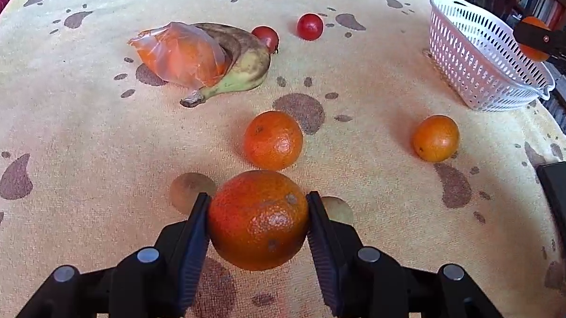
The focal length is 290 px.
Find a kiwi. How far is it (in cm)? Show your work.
Location: (186, 188)
Endpoints: (171, 204), (207, 176)
Apparent span = √((207 − 171)² + (204 − 176)²) = 46 px
True span ≈ 2.8 cm
Depth = focal length × true span ÷ apparent span = 290 × 2.8 ÷ 46 = 17.7 cm
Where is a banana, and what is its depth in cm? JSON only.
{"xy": [251, 58], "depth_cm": 22.7}
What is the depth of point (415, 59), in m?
0.310
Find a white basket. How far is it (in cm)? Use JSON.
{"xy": [474, 47], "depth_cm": 21.0}
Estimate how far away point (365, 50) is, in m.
0.308
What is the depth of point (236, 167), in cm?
20.1
